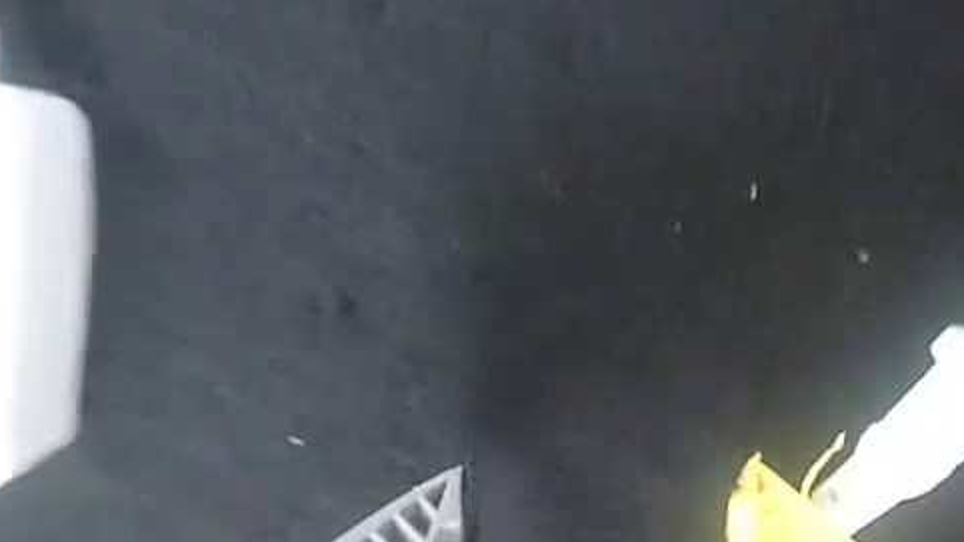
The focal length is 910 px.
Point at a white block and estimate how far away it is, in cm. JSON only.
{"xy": [9, 283], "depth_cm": 11.4}
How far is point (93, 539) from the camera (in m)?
0.14
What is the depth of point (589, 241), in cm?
12.2
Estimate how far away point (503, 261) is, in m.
0.12
